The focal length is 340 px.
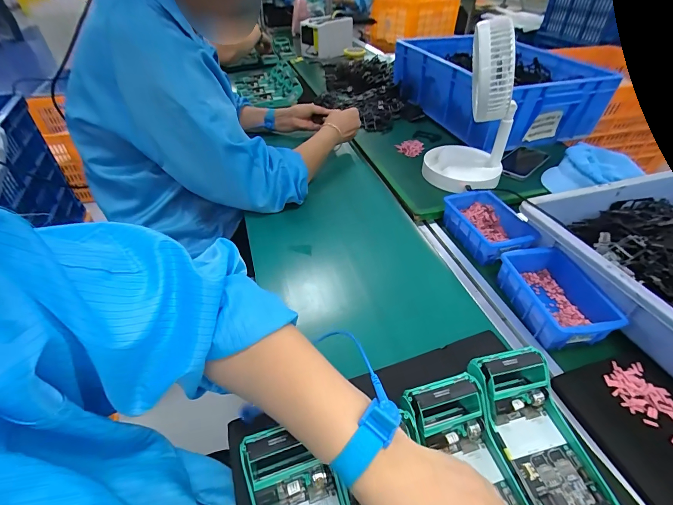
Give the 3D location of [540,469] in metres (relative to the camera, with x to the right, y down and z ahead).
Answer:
(0.193, 0.205, 0.323)

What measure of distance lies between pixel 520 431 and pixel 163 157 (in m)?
0.661

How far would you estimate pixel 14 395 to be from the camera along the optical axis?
6.09 inches

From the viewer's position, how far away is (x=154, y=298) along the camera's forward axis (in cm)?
23.9

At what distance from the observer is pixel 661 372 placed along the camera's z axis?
0.405 m

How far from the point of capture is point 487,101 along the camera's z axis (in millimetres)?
538

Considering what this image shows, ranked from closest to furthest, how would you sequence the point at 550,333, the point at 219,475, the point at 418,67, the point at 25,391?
the point at 25,391 < the point at 219,475 < the point at 550,333 < the point at 418,67

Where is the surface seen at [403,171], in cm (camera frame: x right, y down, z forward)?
(15.9, -19.0, 80.6)

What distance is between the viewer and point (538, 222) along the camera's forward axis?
20.52 inches

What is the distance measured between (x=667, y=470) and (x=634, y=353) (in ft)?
0.450

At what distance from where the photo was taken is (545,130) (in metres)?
0.771

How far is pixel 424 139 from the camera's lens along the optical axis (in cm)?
84.0

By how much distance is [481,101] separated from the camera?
55.1 centimetres

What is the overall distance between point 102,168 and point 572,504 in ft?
2.652

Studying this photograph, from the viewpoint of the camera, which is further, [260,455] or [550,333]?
[550,333]

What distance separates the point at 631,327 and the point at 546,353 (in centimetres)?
10.9

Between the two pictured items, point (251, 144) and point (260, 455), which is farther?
point (251, 144)

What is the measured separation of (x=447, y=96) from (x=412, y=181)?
0.762 feet

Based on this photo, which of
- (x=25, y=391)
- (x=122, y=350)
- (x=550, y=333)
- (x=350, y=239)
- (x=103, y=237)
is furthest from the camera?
(x=350, y=239)

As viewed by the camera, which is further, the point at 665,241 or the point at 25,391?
the point at 665,241

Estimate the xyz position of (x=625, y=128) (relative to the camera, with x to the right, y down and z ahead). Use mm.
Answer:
(882, -379, 1044)

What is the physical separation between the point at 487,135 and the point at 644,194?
29.2 centimetres

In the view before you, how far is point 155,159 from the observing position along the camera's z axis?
613mm
